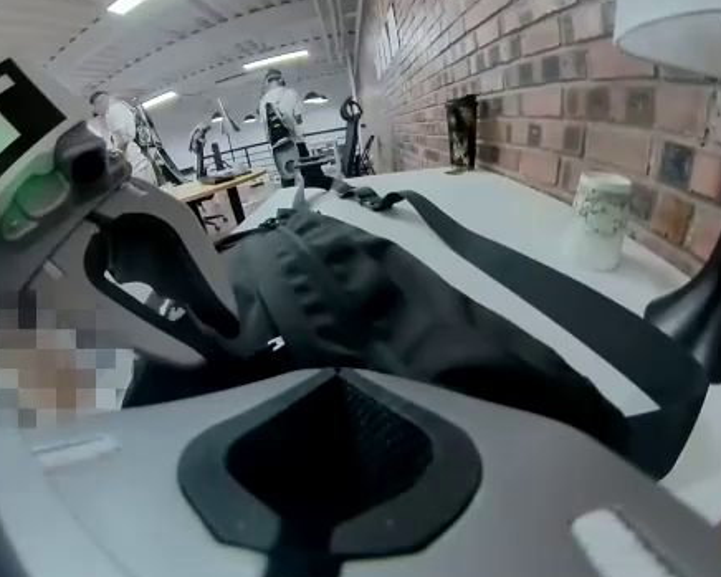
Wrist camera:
- Estimate depth: pixel (500,116).
- About 464 millimetres
- For this image, is the camera closer to pixel (276,273) or not, when compared with pixel (116,166)?
- No
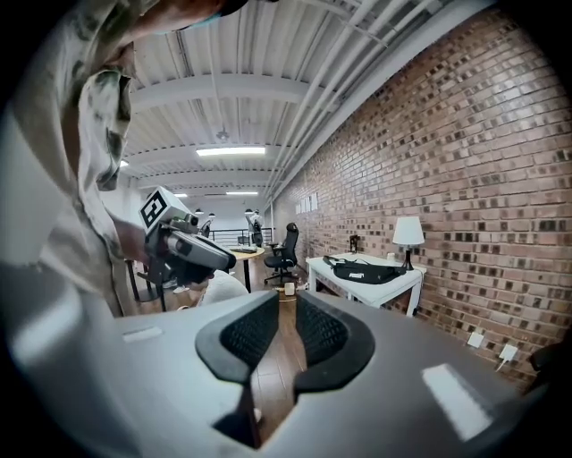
- Estimate depth: pixel (179,170).
- About 3595 millimetres
- For this image, is the camera closer to pixel (338,156) or not, when compared with pixel (275,258)?
- Yes
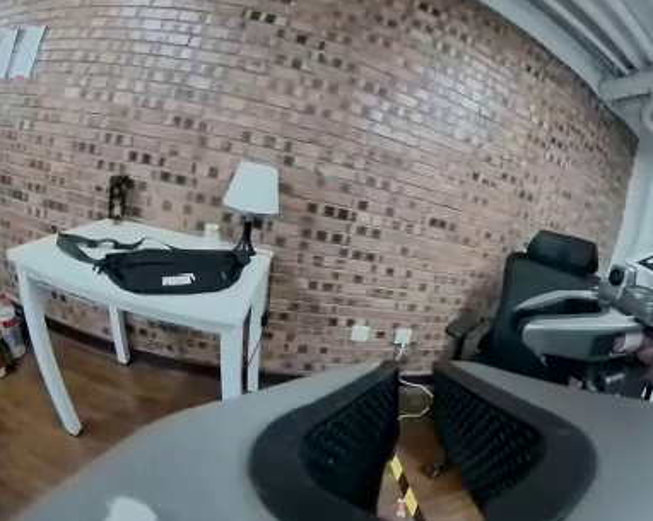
- Estimate depth: pixel (411,332).
- About 1407 millimetres
- For this image, is the camera closer to pixel (180,169) or not, when compared with pixel (397,345)?
- Yes
